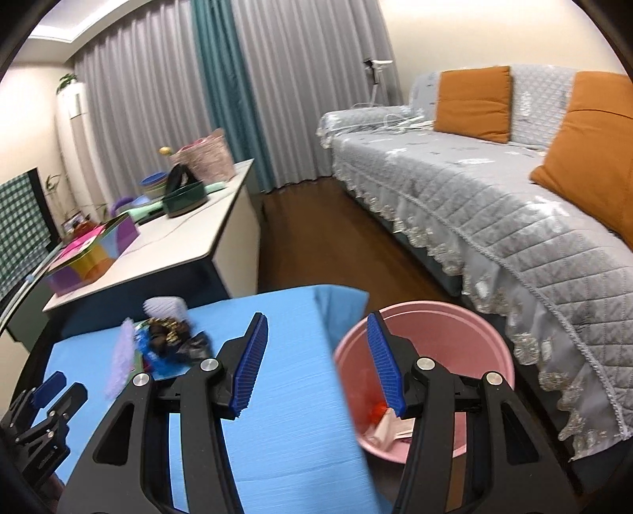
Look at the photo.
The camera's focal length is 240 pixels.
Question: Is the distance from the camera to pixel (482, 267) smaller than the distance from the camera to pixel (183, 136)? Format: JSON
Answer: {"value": true}

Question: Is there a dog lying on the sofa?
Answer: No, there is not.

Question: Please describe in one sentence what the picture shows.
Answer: The picture shows a living space with a grey quilted sofa bearing orange cushions, a pink tub, a surface covered in blue material, and a cluttered white-topped counter in front of long curtains, with black gripper jaws in the foreground.

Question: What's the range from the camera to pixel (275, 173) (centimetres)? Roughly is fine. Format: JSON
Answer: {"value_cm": 207}

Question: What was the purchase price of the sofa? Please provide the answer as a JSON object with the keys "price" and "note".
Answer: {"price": null, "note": "The purchase price of the sofa cannot be determined from the photo."}

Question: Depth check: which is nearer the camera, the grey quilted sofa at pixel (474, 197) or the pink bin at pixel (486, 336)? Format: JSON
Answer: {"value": "pink bin"}

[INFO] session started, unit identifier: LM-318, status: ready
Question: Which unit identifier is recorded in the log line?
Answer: The recorded unit identifier is LM-318.

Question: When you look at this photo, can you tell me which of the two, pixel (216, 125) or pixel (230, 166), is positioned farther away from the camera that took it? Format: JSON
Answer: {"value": "pixel (216, 125)"}

